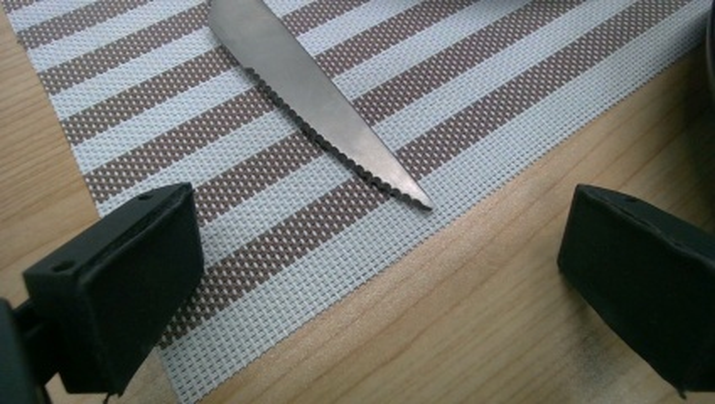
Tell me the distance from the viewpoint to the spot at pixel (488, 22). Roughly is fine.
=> 130mm
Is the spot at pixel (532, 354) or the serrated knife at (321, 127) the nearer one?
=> the spot at pixel (532, 354)
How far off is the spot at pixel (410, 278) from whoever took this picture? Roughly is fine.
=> 94mm
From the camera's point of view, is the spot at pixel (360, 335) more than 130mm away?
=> no
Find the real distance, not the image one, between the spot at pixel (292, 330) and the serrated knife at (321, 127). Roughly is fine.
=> 58mm
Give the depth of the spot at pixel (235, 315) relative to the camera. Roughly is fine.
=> 90mm
